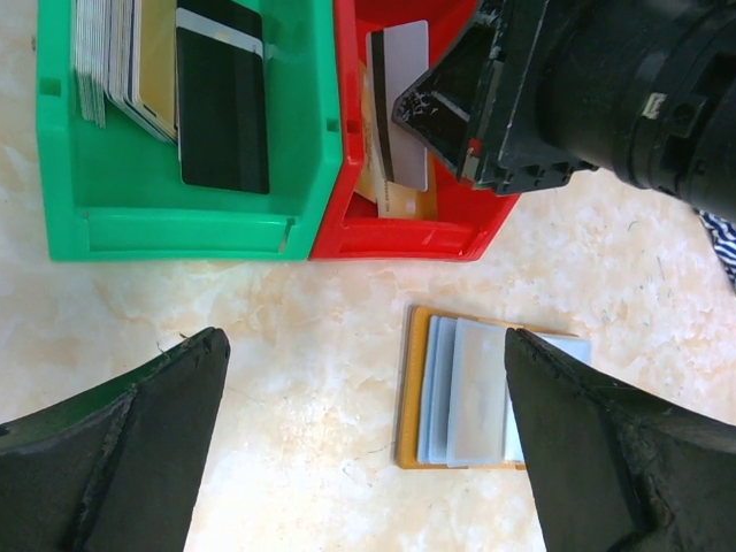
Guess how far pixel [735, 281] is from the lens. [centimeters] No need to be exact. 54 cm
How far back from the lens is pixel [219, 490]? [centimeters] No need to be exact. 26 cm
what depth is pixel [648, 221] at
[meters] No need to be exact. 0.48 m
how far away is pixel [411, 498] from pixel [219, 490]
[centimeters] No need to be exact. 12 cm
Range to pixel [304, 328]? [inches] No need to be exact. 12 in
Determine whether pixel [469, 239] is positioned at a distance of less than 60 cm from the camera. yes
